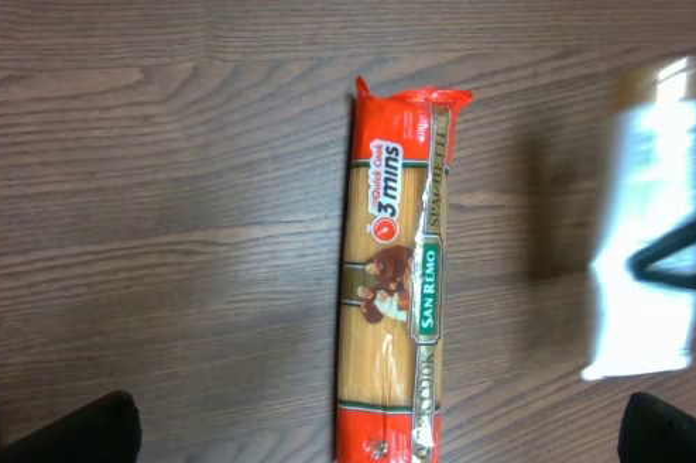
Sideways, where's the spaghetti packet compared to the fingertips? Answer in inches. Just the number. Positive means left. Answer: -0.6
Determine the axial distance between the fingertips and the spaghetti packet. Answer in inches. Just the number. Answer: 8.9
